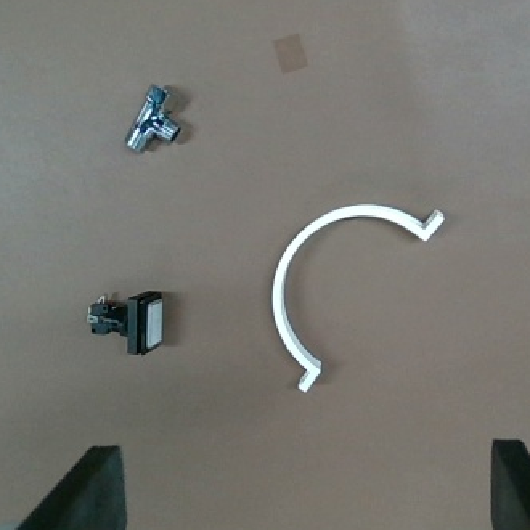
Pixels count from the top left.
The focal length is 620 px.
- Is the white curved strip at (418, 228) less than 7 inches from where the fingers end? Write 1 for yes and 0 for no.
- 0
